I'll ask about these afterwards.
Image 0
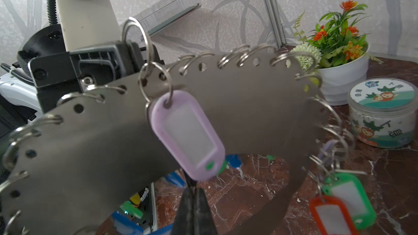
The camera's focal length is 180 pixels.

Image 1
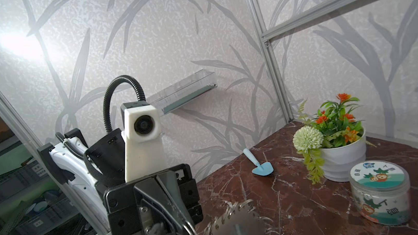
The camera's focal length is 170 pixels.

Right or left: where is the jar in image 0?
right
